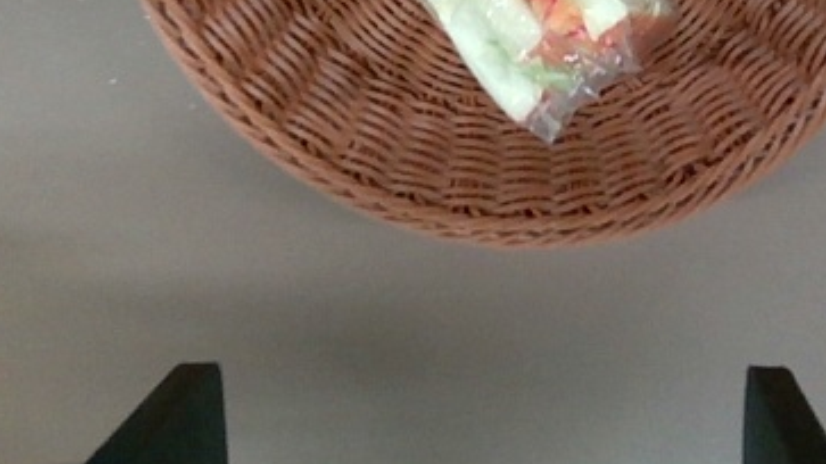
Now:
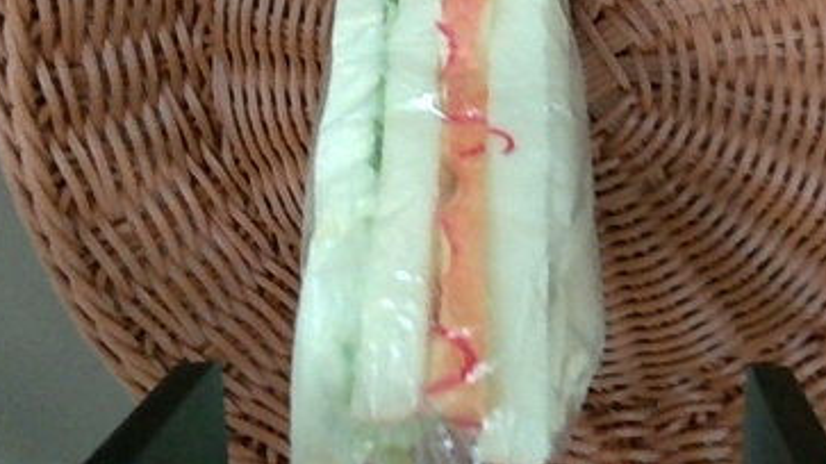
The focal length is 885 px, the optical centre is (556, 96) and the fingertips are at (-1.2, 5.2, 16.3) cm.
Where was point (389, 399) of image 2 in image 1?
[528, 41]
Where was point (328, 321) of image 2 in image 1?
[473, 36]
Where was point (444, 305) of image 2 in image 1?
out of view
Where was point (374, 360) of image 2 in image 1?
[508, 33]
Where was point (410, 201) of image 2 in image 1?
out of view
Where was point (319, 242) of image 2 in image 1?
[441, 11]
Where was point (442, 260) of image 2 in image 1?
out of view
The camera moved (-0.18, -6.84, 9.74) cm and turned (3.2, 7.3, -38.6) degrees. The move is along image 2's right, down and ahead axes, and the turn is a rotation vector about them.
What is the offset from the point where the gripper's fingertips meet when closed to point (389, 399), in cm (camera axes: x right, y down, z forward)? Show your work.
Match in image 1: (528, 41)
Lens distortion: small
With the camera's turn undone = (528, 41) rotated by (-3.2, -7.3, 38.6) degrees = (448, 44)
Shift in y = 44 - 399 = -355 px
Pixels from centre = 44 - 96 = -52 px
Depth = (focal length * move down - pixels from centre * move ahead) / shift = (885 * (-6.84) - (-52) * 9.74) / (-355) = (-6053.4 - (-506.48)) / (-355) = -5546.92 / (-355) = 15.6 cm
Right of the camera = (x - centre x) * depth / focal length = (389 - 556) * 15.6 / 885 = -2.9 cm
Down from the camera = (y - centre y) * depth / focal length = (399 - 96) * 15.6 / 885 = 5.3 cm
From the fingertips = (right, down, depth) - fingertips = (-2.9, 5.3, 15.6) - (-1.2, 5.2, 16.3) = (-1.7, 0.1, -0.7) cm
Between the fingers? yes
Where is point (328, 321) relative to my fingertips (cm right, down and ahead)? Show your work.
Match in image 1: (473, 36)
Lens distortion: small
With the camera's turn undone = (473, 36) rotated by (-3.2, -7.3, 38.6) degrees = (407, 5)
Shift in y = 5 - 321 = -316 px
Pixels from centre = 5 - 96 = -91 px
Depth = (focal length * move down - pixels from centre * move ahead) / shift = (885 * (-6.84) - (-91) * 9.74) / (-316) = (-6053.4 - (-886.34)) / (-316) = -5167.06 / (-316) = 16.4 cm
Right of the camera = (x - centre x) * depth / focal length = (328 - 556) * 16.4 / 885 = -4.2 cm
Down from the camera = (y - centre y) * depth / focal length = (321 - 96) * 16.4 / 885 = 4.2 cm
From the fingertips = (right, down, depth) - fingertips = (-4.2, 4.2, 16.4) - (-1.2, 5.2, 16.3) = (-3.0, -1.0, 0.1) cm
Between the fingers? maybe
